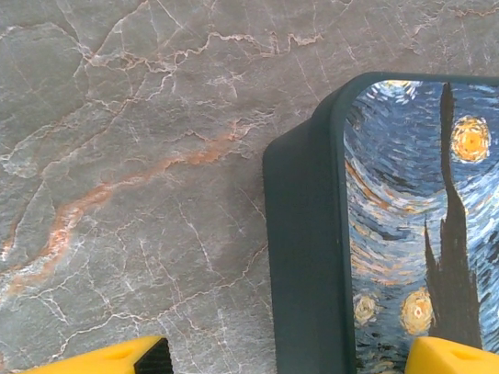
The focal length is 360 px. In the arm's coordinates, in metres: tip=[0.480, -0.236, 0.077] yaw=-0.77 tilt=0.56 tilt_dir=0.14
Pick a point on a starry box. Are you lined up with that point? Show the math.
Starry box: pixel (425, 196)
Going straight down, the gripper lands at: (237, 299)
Gap right in the image ≈ 0.037 m
Gap up in the image ≈ 0.040 m
Image right, in the arm's axes = (cos(yaw), sin(yaw)) = (cos(-0.77), sin(-0.77)) = (0.718, -0.696)
Image up, in the arm's axes = (-sin(yaw), cos(yaw)) = (0.696, 0.718)
Move = gap right × image right + gap up × image up = 0.037 × (0.718, -0.696) + 0.040 × (0.696, 0.718) = (0.054, 0.003) m
Goal = tip + move = (0.480, -0.236) + (0.054, 0.003) = (0.534, -0.233) m
Distance to move = √(0.054² + 0.003²) = 0.054 m
Lined up (within 0.02 m)? 0.054 ≥ 0.02, so no
